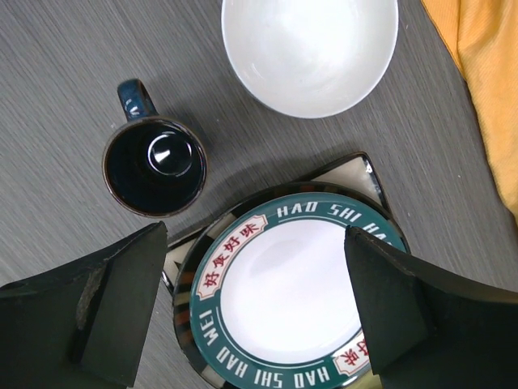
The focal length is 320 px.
- Moving sideways, through which edge could the dark blue cup leave the frame only after the longer trip: left or right?
- Right.
- If the robot's leftward approach in the camera view was meant to end in line with the dark blue cup, which error did it make, stopped short or overshot?
- Stopped short.
